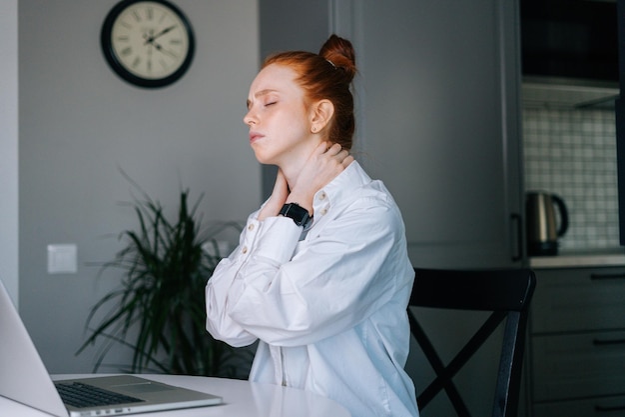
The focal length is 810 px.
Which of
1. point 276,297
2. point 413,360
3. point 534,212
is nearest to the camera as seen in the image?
point 276,297

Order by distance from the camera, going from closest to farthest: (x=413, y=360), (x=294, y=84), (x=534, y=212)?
(x=294, y=84) → (x=413, y=360) → (x=534, y=212)

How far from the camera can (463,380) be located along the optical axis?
10.3ft

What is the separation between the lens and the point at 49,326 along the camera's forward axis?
122 inches

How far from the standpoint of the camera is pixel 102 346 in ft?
10.4

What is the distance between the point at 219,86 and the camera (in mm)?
3400

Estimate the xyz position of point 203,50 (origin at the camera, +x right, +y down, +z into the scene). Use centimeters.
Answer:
(-45, -65, 338)

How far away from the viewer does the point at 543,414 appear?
321cm

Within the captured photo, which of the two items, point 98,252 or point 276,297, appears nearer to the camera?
point 276,297

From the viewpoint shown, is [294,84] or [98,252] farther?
[98,252]

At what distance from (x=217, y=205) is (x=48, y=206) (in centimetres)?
66

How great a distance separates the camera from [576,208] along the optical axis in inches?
162

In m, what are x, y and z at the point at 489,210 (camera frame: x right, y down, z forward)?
(0.70, 0.01, 3.21)

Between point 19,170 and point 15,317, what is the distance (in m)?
2.08

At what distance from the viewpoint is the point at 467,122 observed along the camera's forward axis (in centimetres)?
319

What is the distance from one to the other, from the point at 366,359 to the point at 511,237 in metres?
1.85

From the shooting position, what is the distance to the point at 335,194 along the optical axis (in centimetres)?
164

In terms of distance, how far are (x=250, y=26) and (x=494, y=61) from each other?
1.03 m

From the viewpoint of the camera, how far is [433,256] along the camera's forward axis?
3090mm

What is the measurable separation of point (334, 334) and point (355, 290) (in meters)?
0.09

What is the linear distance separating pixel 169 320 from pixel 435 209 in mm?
1093

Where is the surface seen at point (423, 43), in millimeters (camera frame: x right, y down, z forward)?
(426, -631, 3119)
